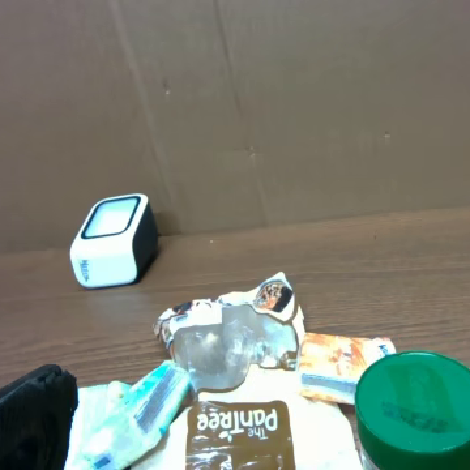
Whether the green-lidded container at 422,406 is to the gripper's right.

yes

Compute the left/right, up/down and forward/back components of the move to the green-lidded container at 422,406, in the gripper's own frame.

right: 2.5 inches, then down: 3.7 inches, then forward: 3.3 inches

